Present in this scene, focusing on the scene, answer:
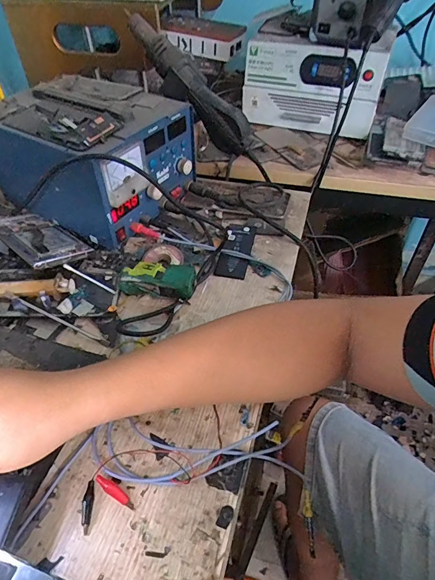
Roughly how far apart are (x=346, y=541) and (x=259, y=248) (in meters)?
0.41

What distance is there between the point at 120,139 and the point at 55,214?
16.5 cm

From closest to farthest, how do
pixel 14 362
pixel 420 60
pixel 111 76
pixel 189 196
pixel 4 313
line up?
pixel 14 362, pixel 4 313, pixel 189 196, pixel 111 76, pixel 420 60

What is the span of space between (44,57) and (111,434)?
661mm

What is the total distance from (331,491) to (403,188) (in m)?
0.49

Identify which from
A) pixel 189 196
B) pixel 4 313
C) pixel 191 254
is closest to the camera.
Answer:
pixel 4 313

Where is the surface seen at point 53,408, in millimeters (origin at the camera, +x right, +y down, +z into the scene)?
(-116, 84, 273)

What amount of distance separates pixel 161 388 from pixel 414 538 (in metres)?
0.40

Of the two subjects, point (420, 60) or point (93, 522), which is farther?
point (420, 60)

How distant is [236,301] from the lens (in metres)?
0.45

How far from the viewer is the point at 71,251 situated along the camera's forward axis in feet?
1.55

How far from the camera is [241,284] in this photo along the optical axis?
1.536ft

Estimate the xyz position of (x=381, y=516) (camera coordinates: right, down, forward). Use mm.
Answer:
(212, 293, 499)

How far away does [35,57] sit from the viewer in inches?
26.63

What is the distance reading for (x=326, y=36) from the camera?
0.68 meters

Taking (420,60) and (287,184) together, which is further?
(420,60)

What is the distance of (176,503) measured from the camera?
12.12 inches

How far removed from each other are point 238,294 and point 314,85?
0.47 meters

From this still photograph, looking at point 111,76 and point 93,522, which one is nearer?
point 93,522

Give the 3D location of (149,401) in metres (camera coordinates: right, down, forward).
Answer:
(-0.054, 0.088, 0.304)

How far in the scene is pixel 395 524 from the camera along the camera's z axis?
485 millimetres

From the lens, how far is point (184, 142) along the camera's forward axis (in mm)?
534

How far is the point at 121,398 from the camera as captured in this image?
0.961 feet
